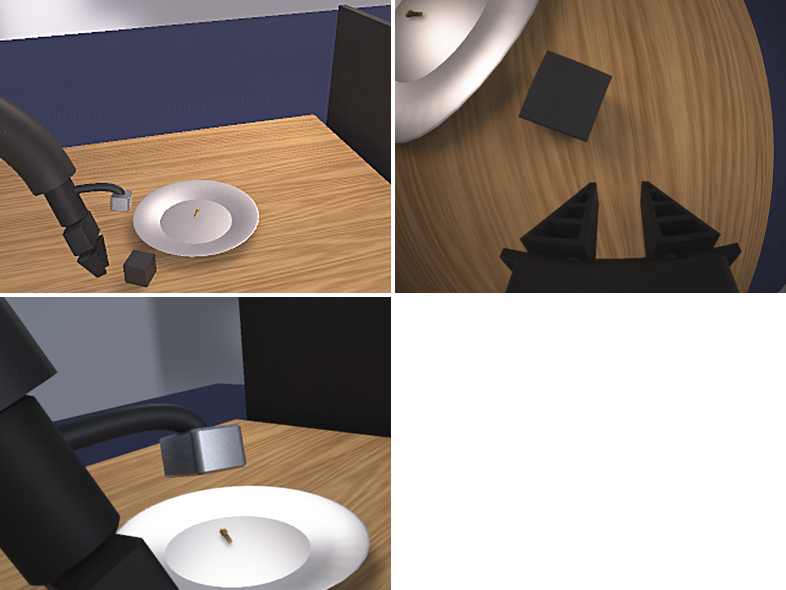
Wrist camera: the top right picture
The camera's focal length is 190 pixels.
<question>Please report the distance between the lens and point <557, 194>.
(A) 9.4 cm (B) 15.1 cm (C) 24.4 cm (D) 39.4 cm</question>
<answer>B</answer>
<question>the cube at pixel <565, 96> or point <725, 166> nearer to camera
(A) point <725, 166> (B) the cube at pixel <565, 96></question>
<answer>B</answer>
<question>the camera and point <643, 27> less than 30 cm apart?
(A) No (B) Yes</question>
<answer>B</answer>
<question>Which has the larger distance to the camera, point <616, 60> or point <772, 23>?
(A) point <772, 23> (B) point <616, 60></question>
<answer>A</answer>
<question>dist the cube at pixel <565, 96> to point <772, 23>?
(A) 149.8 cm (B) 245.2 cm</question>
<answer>B</answer>
